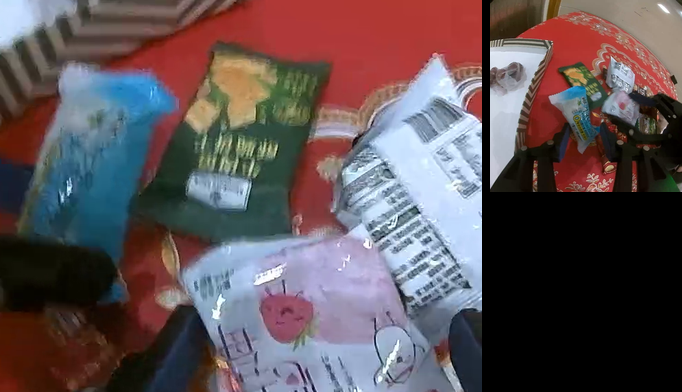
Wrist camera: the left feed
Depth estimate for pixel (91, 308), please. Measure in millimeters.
Pixel (91, 308) sits about 133 millimeters away.
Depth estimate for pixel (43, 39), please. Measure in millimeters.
Pixel (43, 39) sits about 155 millimeters away.
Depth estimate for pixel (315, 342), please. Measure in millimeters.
Pixel (315, 342) sits about 103 millimeters away.
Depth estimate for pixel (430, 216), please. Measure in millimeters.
Pixel (430, 216) sits about 111 millimeters away.
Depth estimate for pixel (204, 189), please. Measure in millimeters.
Pixel (204, 189) sits about 140 millimeters away.
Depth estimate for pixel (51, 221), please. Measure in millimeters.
Pixel (51, 221) sits about 121 millimeters away.
